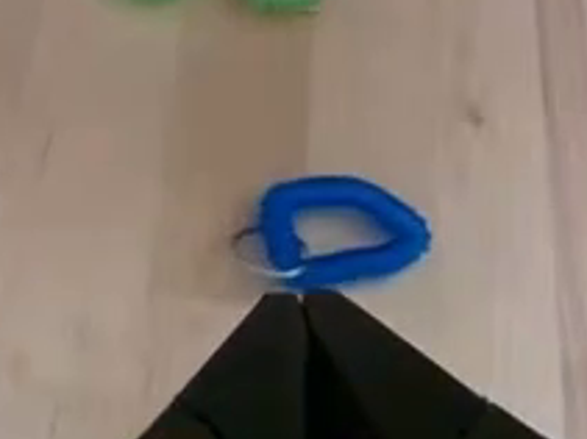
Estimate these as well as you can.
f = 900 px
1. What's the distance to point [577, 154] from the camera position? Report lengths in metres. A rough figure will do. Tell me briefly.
0.34 metres from the camera.
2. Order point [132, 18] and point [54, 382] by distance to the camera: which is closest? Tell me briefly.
Should be point [54, 382].
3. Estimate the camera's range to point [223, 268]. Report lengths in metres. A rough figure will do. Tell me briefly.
The camera is 0.27 metres from point [223, 268].
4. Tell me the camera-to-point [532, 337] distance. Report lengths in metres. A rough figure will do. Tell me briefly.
Looks like 0.30 metres.
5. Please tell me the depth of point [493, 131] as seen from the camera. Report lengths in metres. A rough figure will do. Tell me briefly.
Roughly 0.33 metres.
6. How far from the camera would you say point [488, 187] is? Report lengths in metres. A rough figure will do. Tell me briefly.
Roughly 0.32 metres from the viewpoint.
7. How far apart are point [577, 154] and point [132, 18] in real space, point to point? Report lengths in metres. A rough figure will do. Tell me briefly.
Just about 0.17 metres.
